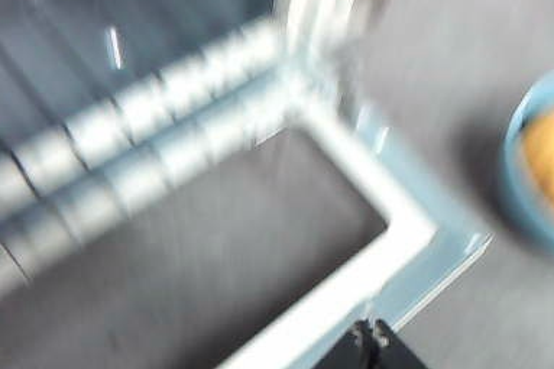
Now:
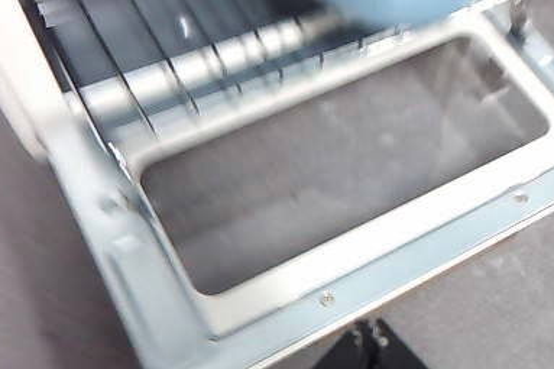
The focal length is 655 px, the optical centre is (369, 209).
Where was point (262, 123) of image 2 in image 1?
[62, 250]
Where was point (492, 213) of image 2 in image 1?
hidden
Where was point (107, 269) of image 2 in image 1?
out of view
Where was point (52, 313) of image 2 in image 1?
out of view
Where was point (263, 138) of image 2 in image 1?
[66, 269]
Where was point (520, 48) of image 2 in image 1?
[351, 133]
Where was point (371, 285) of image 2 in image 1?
out of view
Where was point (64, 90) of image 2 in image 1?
out of view
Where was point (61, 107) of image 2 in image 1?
out of view
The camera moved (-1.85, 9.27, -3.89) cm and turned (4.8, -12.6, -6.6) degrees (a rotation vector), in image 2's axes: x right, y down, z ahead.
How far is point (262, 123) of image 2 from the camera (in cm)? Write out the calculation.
Match in image 1: (62, 250)
Lens distortion: small
With the camera's turn undone = (62, 250) rotated by (-4.8, 12.6, 6.6) degrees = (217, 275)
Shift in y = 275 − 123 = 152 px
Pixels from centre = 275 − 209 = 66 px
Depth = (focal length × move down − pixels from centre × move ahead) ÷ shift = (655 × 9.27 − 66 × (-3.89)) ÷ 152 = (6071.85 − (-256.74)) ÷ 152 = 6328.59 ÷ 152 = 41.6 cm
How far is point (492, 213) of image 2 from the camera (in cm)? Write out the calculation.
Match in image 1: hidden, so can't triangulate
Depth by eye ≈ 34.9 cm
